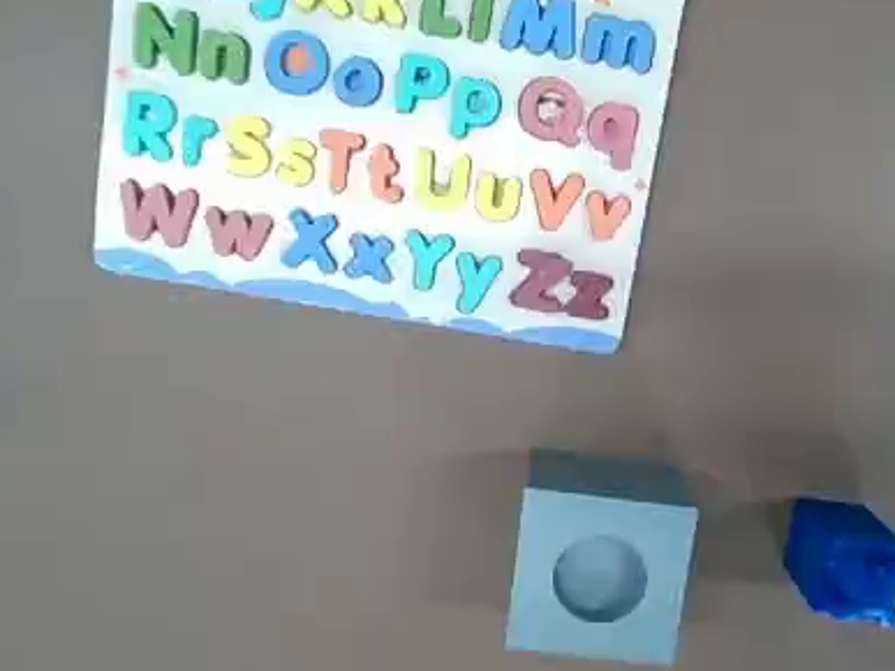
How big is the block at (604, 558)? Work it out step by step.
Actual size ≈ 10.9 cm
Edges: (593, 658), (616, 460)
Size in the image = √((616 − 593)² + (658 − 460)²) = 199 px
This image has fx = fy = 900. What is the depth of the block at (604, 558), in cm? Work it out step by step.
Depth = focal length × actual size ÷ size in the image = 900 × 10.9 ÷ 199 = 49.3 cm
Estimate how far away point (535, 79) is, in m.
0.48
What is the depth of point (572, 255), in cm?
50.6
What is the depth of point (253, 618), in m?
0.55
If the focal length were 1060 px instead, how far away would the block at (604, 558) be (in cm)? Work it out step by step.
Depth = focal length × actual size ÷ size in the image = 1060 × 10.9 ÷ 199 = 58.1 cm
